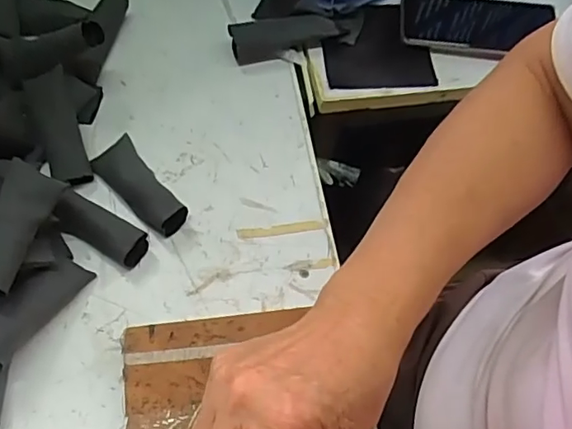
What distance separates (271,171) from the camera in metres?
0.502

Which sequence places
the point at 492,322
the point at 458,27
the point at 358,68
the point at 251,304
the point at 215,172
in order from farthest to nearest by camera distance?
the point at 458,27, the point at 358,68, the point at 215,172, the point at 251,304, the point at 492,322

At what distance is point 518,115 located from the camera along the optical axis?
0.996 ft

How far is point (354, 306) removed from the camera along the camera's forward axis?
0.250 meters

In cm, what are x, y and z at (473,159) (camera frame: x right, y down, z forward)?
(9.8, -2.7, 29.7)

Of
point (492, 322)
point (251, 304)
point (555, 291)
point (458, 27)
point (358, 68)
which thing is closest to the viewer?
point (555, 291)

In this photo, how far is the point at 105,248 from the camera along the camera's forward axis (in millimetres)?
445

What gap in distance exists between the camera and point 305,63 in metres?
0.567

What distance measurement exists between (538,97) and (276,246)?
230 mm

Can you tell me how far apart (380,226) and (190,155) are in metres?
0.264

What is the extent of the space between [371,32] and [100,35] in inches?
10.69

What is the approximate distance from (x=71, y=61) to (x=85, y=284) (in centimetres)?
21.4

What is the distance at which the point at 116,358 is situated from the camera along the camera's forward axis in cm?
40.1

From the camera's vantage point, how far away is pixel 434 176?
0.298 m

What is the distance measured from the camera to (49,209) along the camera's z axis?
16.26 inches

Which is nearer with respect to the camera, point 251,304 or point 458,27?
point 251,304

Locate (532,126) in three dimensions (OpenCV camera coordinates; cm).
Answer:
(13.2, -4.5, 30.6)

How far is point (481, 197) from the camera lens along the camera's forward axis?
0.940 feet

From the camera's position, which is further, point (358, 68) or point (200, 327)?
point (358, 68)

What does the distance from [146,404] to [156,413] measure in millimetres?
10

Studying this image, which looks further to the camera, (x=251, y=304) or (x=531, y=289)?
(x=251, y=304)

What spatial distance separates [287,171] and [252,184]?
35mm

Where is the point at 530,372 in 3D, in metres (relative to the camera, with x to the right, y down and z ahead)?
(0.140, 0.092, 0.305)
